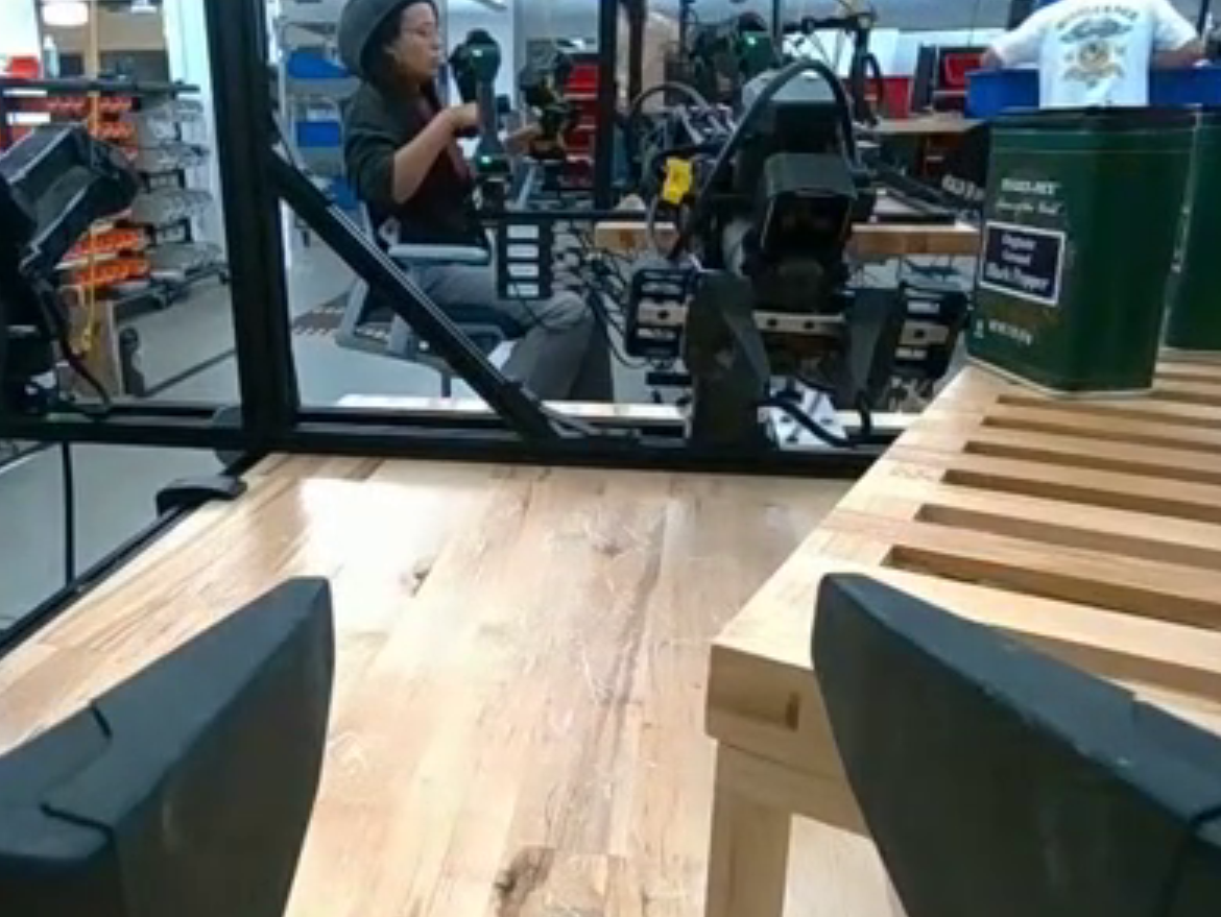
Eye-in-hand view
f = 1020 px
- Give me the width of the green jar located at column 1091, row 167, please. Measure in mm. Roughly is fine.
- ~53 millimetres
- Give me the longest visible dimension of the green jar located at column 1091, row 167. Measure in mm. Roughly is fine.
- ~79 millimetres
